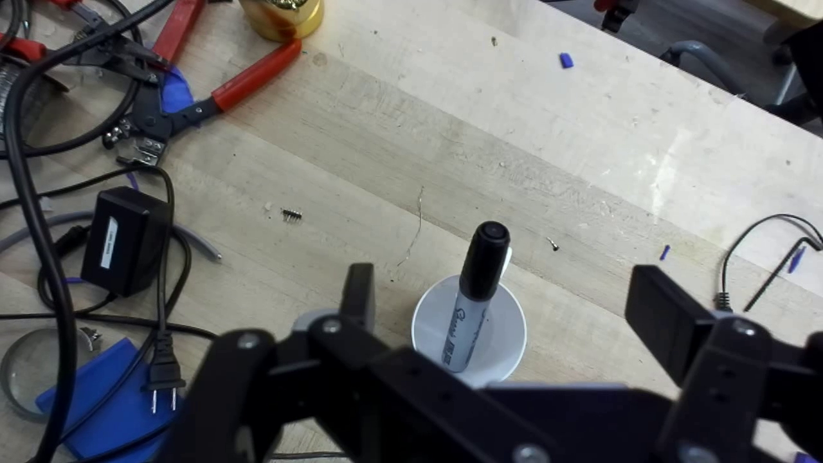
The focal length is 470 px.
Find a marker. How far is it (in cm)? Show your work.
Pixel: (484, 262)
Opposite edges: (458, 291), (489, 301)
Apparent span = √((489 − 458)² + (301 − 291)²) = 33 px
True span ≈ 1.9 cm
Distance = focal length × true span / apparent span = 470 × 1.9 / 33 = 27.1 cm
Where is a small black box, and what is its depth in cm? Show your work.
Pixel: (132, 216)
Opposite edges: (111, 291), (139, 191)
Apparent span = √((139 − 111)² + (291 − 191)²) = 104 px
True span ≈ 7.3 cm
Distance = focal length × true span / apparent span = 470 × 7.3 / 104 = 33.0 cm
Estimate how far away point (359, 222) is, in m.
0.383
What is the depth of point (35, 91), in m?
0.355
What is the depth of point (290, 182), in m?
0.385
